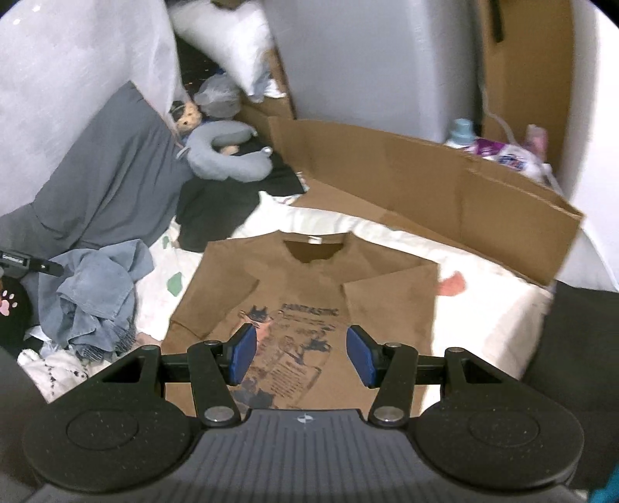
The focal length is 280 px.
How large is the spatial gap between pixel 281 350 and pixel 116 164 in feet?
2.241

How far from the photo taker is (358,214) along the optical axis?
0.745 metres

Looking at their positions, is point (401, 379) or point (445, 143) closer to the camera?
point (401, 379)

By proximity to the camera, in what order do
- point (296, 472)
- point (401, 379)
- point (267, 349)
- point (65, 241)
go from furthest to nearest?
point (65, 241) > point (267, 349) > point (401, 379) > point (296, 472)

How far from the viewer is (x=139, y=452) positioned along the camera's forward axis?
0.038 metres

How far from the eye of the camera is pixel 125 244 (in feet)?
2.455

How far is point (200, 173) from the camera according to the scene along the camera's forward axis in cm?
77.9

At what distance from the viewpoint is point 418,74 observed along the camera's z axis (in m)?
0.472

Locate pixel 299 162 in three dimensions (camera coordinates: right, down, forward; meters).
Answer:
(-0.014, -0.326, 0.911)

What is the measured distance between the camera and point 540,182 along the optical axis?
1.271 ft

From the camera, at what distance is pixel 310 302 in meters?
0.574

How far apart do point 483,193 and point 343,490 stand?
0.569m

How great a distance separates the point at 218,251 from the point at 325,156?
40.9cm

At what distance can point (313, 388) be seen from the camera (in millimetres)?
451

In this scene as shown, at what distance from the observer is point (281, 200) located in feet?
2.715

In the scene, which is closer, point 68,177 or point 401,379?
point 401,379

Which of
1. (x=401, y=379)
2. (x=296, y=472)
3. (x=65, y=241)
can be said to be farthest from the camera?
(x=65, y=241)

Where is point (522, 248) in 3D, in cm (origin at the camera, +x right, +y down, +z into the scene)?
(44.0, -2.3, 44.7)

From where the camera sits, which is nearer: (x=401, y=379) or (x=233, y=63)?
(x=401, y=379)

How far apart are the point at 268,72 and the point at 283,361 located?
77.5cm

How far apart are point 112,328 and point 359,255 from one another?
0.603 metres

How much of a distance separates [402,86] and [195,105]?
67.3 centimetres

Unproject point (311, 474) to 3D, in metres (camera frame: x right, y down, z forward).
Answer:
(0.001, 0.037, 0.038)
